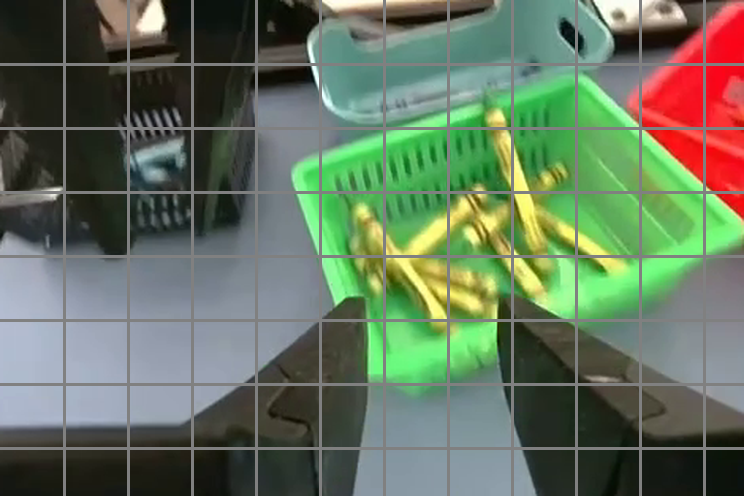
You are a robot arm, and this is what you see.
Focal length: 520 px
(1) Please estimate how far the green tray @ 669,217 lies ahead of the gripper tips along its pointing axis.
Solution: 11.1 centimeters or so.
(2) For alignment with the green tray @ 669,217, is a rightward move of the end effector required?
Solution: Yep.
